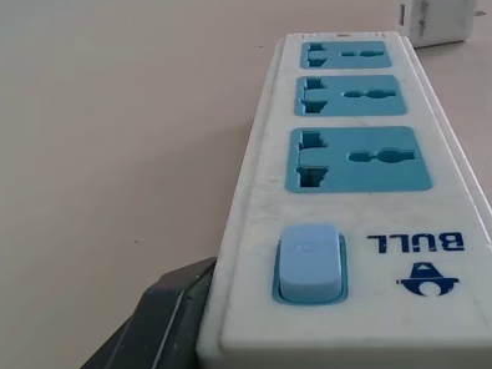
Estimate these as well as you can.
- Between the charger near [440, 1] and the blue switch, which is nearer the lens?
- the blue switch
